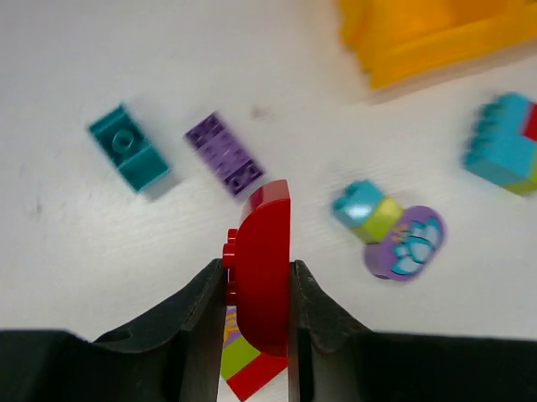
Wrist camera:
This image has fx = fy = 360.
<question>Is the purple two-by-four brick at 220,148 narrow enough for fingers limited to a 7 cm opening? Return a boolean.</question>
<answer>True</answer>
<question>To end up at the teal lego at 119,136, should the purple two-by-four brick at 220,148 be nudged left or right?</question>
<answer>Left</answer>
<question>Is the width of the teal lego at 119,136 shorter than 5.2 cm? Return a boolean.</question>
<answer>True</answer>
